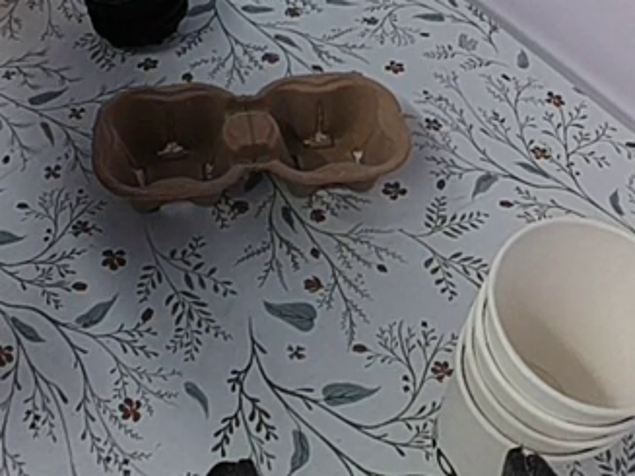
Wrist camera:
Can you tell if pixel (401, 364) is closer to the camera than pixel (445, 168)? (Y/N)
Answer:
Y
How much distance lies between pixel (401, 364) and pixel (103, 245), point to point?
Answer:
roughly 8.0 inches
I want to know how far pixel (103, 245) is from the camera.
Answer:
roughly 16.6 inches
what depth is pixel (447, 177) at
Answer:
roughly 19.0 inches
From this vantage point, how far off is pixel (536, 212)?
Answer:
roughly 18.4 inches
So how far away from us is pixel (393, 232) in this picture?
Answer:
roughly 17.7 inches
